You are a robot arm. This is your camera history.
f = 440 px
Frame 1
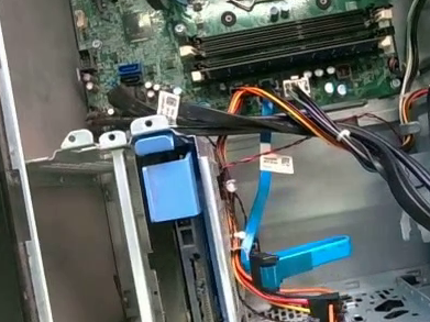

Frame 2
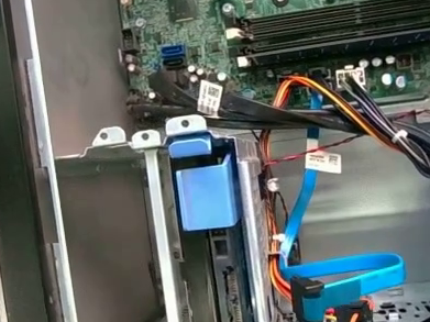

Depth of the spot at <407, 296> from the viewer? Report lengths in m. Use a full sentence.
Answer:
The distance from the camera to the spot at <407, 296> is 0.310 m.
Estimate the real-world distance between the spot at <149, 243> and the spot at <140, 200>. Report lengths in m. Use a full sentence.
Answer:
The distance of the spot at <149, 243> from the spot at <140, 200> is about 0.034 m.
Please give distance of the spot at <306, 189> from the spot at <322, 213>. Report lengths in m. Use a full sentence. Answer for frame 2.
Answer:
The estimated distance from the spot at <322, 213> to the spot at <306, 189> is 0.070 m.
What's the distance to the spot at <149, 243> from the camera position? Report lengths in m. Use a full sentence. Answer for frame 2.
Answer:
Along the camera's viewing axis, the spot at <149, 243> is 0.341 m out.
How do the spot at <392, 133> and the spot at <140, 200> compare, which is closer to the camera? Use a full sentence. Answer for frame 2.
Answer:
Of the spot at <392, 133> and the spot at <140, 200>, the one in front from the camera's view is the spot at <392, 133>.
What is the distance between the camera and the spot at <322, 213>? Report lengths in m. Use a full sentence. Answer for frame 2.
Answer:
The spot at <322, 213> has a depth from the camera of 0.327 m.
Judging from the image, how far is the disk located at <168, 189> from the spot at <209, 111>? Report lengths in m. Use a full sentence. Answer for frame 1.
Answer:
A straight line from the disk located at <168, 189> to the spot at <209, 111> would be 0.085 m long.
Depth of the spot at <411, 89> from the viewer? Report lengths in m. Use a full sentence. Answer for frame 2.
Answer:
As far as I can tell, the spot at <411, 89> is 0.296 m from the camera.
